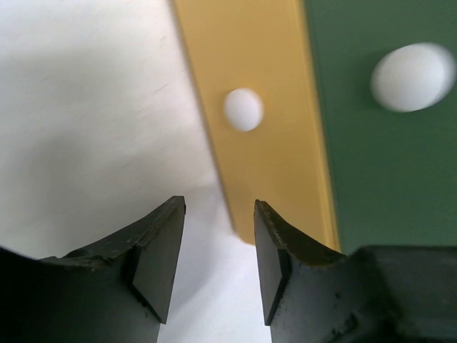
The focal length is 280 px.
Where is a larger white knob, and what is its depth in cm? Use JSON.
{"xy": [413, 76], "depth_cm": 9.0}
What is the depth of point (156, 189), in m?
0.154
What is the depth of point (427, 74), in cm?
8.8
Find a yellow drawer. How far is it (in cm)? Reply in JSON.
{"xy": [264, 143], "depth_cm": 14.8}
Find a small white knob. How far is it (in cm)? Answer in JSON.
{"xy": [243, 108], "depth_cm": 14.1}
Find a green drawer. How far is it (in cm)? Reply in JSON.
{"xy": [385, 164], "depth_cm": 11.3}
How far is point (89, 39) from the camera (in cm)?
12.6
